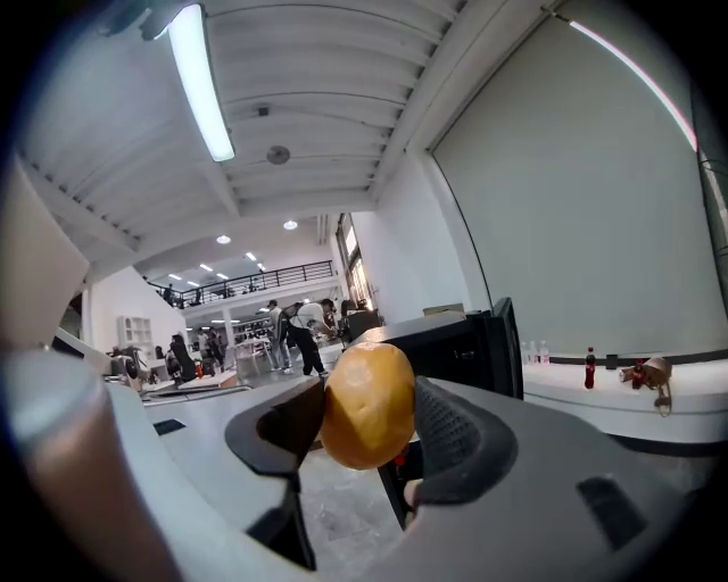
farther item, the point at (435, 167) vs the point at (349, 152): point at (349, 152)
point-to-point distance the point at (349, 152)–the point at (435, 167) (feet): 4
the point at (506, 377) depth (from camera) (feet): 1
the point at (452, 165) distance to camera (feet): 5
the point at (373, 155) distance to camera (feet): 6
